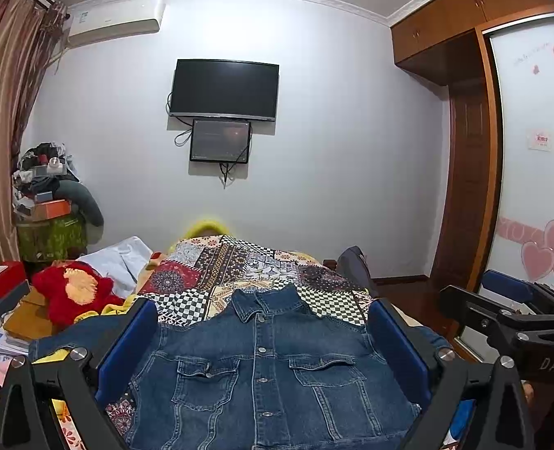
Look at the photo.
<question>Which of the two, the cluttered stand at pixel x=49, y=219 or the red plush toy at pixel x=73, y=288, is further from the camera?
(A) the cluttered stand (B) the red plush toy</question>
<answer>A</answer>
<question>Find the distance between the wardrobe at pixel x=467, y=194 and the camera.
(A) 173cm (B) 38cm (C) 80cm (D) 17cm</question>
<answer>A</answer>
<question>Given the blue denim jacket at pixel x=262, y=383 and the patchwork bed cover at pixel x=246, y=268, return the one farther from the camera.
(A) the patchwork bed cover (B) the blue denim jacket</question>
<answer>A</answer>
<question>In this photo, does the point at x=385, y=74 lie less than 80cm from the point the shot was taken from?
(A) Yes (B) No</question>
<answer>B</answer>
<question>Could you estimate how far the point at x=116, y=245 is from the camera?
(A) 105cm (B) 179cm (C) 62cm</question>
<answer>A</answer>
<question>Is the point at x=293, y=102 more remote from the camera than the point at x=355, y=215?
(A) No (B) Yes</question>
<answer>A</answer>
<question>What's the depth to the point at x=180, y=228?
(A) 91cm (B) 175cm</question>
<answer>B</answer>
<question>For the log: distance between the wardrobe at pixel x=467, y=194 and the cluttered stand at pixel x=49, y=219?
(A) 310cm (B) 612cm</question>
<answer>A</answer>
